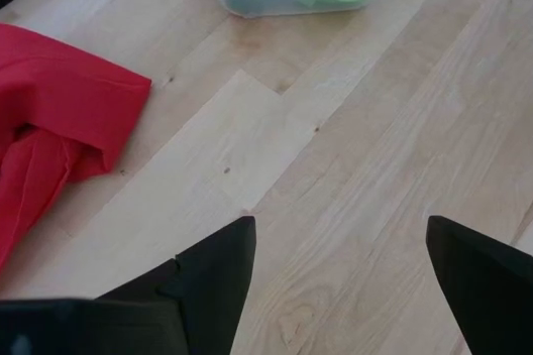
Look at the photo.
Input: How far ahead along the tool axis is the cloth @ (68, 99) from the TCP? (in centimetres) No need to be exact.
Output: About 14 centimetres
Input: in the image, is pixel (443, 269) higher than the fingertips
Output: No
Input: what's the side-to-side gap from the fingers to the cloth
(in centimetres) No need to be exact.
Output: Left 19 centimetres
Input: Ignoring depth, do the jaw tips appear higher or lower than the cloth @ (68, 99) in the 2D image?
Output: Lower
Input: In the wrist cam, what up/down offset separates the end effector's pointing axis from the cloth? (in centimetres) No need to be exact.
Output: Up 3 centimetres
